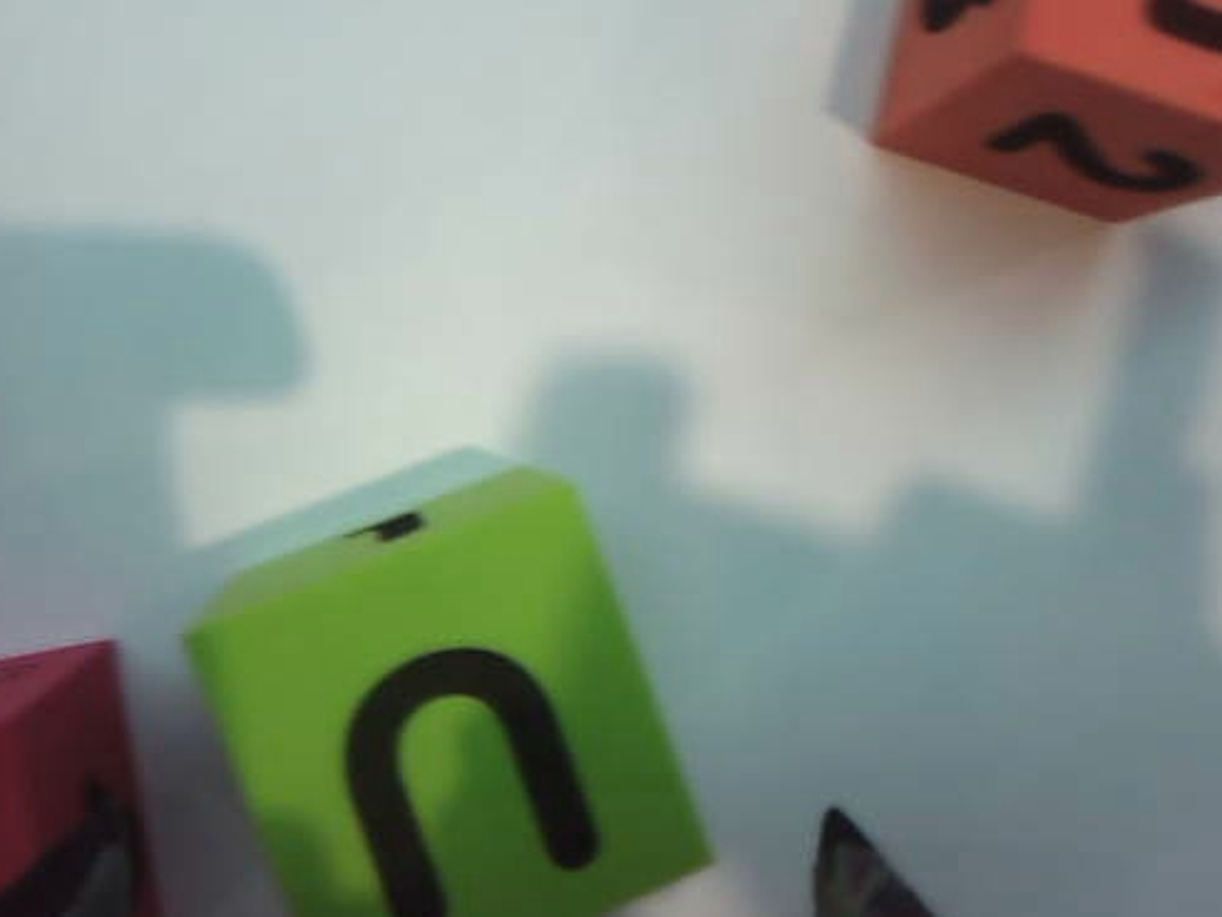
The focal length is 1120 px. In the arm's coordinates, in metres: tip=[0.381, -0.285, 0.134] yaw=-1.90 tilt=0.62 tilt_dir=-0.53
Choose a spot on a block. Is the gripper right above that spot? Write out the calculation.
Block: at (425, 682)
Where the gripper would land: (453, 745)
Gap right in the image ~ -0.004 m
Gap up in the image ~ 0.007 m
Image right, in the arm's axes = (cos(yaw), sin(yaw)) = (cos(-1.90), sin(-1.90)) = (-0.323, -0.946)
Image up, in the arm's axes = (-sin(yaw), cos(yaw)) = (0.946, -0.323)
Move = gap right * image right + gap up * image up = -0.004 * (-0.323, -0.946) + 0.007 * (0.946, -0.323) = (0.008, 0.002) m
Goal = tip + move = (0.381, -0.285) + (0.008, 0.002) = (0.389, -0.283) m
Distance to move = sqrt(0.008**2 + 0.002**2) = 0.008 m
Lined up (within 0.02 m)? 0.008 < 0.02, so yes
